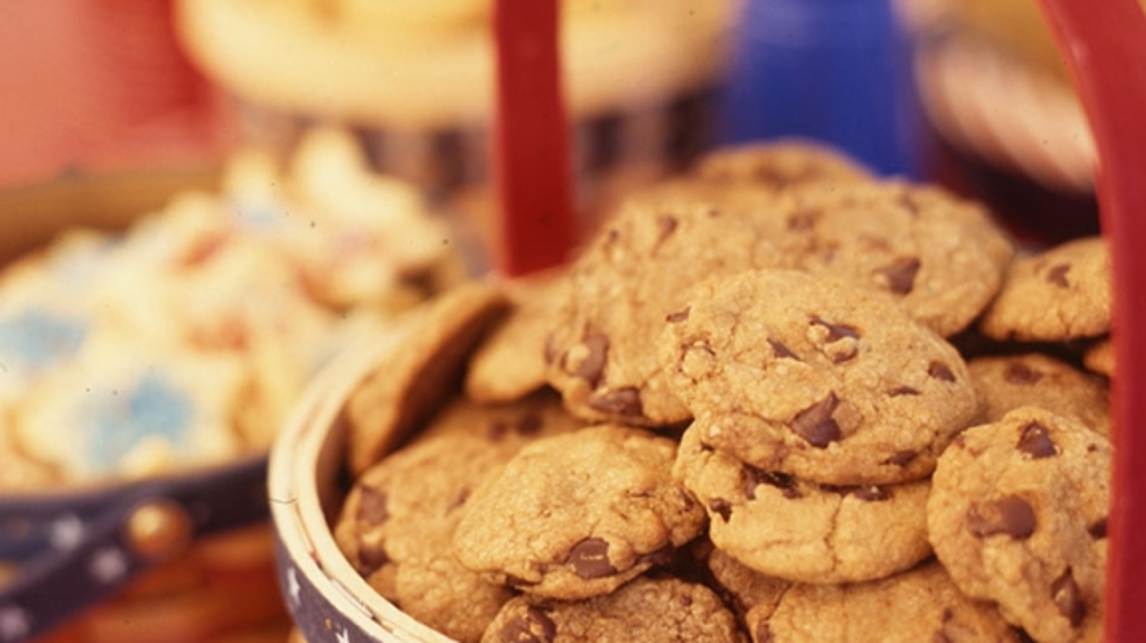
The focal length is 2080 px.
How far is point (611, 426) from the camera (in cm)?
50.1
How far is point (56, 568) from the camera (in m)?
0.587
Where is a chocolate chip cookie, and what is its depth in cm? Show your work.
Position in the image: (817, 378)
Edge pixels: (665, 334), (965, 422)
Size in the image = √((965 - 665)² + (422 - 334)²) = 313 px
True size ≈ 6.9 cm
Distance = focal length × true size / size in the image = 2080 × 6.9 / 313 = 45.9 cm
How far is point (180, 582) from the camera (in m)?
0.615
